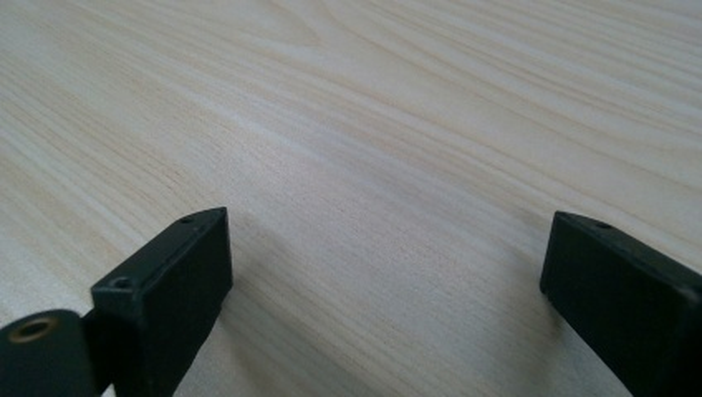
Comparing how far the bench at 373,124 and the point at 459,325 are from the camera, the nearer is the point at 459,325.
Of the point at 552,58 and the point at 249,162, the one nearer the lens is the point at 249,162.
Between the point at 519,295 and the point at 661,37, the object deeper in the scene is the point at 661,37.
Comparing how far the point at 375,164 and the point at 537,377 are from the camera, the farther is the point at 375,164.
Taking depth into account, the point at 537,377 and the bench at 373,124 are 91 mm apart.
